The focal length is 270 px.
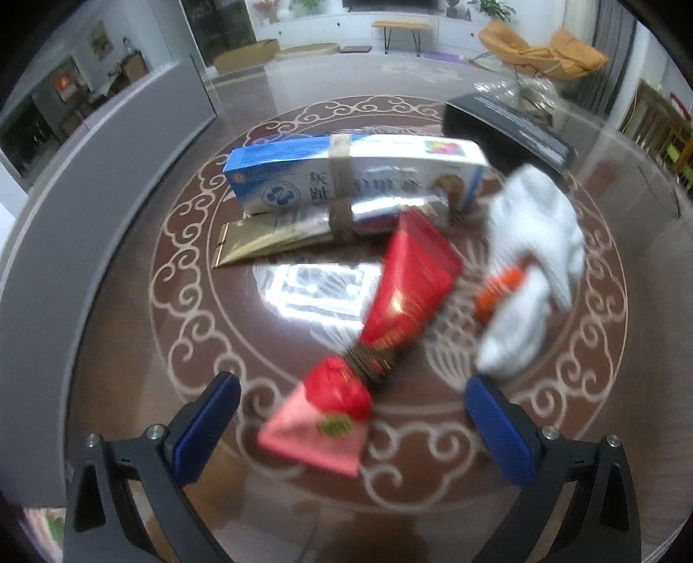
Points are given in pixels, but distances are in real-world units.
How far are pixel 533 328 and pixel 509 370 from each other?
19 mm

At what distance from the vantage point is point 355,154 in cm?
11.8

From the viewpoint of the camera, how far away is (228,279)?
14.1 centimetres

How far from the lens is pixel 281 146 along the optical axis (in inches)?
4.93

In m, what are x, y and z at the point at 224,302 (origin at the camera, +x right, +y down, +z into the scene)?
(-0.068, 0.003, 0.136)

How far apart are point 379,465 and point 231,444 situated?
0.230ft

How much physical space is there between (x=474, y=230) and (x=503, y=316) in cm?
6.7

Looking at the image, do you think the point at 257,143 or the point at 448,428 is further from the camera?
the point at 257,143

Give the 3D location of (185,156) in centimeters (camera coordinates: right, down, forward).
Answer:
(-16.8, -14.6, 21.0)

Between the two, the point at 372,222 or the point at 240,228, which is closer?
the point at 372,222

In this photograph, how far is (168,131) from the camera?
20.4 cm

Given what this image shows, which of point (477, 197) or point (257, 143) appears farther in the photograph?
point (257, 143)

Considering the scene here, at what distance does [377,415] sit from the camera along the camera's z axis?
10.7cm

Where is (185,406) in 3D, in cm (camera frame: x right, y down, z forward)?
(-6.3, 4.2, 8.3)

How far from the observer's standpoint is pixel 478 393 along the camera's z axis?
0.314ft

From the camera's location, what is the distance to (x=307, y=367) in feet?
0.387

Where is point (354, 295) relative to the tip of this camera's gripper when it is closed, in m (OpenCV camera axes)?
(0.002, -0.038, 0.000)

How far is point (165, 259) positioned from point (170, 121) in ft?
0.622

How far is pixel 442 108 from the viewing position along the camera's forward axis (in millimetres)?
197

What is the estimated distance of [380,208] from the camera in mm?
127

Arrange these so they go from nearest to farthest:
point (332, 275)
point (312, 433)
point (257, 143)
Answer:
point (312, 433)
point (332, 275)
point (257, 143)

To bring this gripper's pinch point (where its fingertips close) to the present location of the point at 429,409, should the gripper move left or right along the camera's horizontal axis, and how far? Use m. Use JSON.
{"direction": "right", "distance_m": 0.034}

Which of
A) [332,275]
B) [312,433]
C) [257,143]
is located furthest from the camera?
[257,143]

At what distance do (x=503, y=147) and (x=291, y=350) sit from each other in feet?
0.616

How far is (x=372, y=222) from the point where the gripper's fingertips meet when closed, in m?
0.075

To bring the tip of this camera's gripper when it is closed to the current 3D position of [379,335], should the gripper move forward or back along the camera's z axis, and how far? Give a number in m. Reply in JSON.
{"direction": "back", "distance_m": 0.028}

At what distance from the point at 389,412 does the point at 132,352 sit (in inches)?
6.28
